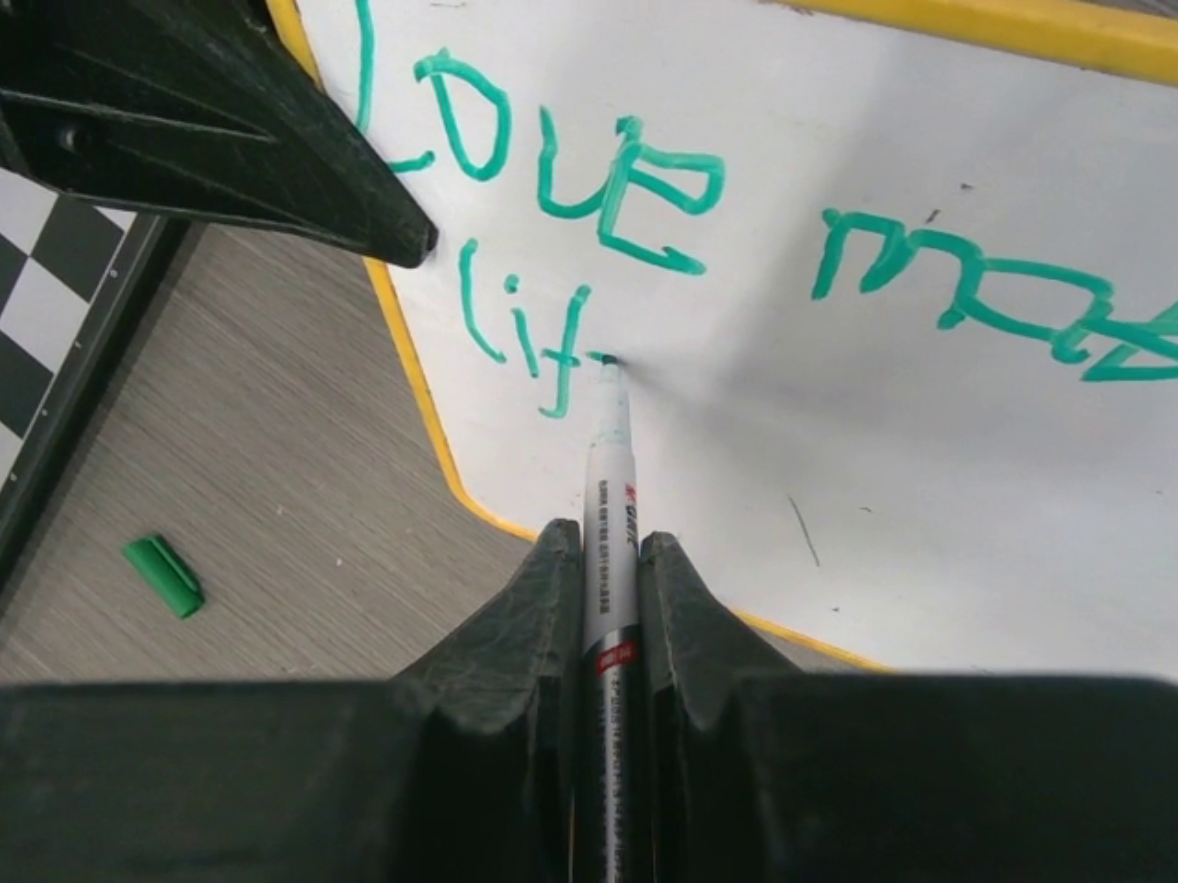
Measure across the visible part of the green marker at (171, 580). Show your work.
Physical size ≈ 4.1 cm
Edges: (136, 539), (196, 608)
Size in the image = √((196 − 136)² + (608 − 539)²) = 91 px
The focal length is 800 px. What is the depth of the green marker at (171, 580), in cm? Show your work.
Depth = focal length × physical size ÷ size in the image = 800 × 4.1 ÷ 91 = 36.0 cm
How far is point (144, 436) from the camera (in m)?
0.350
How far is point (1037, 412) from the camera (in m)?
0.149
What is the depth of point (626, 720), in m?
0.103
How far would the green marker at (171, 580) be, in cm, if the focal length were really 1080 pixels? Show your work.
Depth = focal length × physical size ÷ size in the image = 1080 × 4.1 ÷ 91 = 48.7 cm
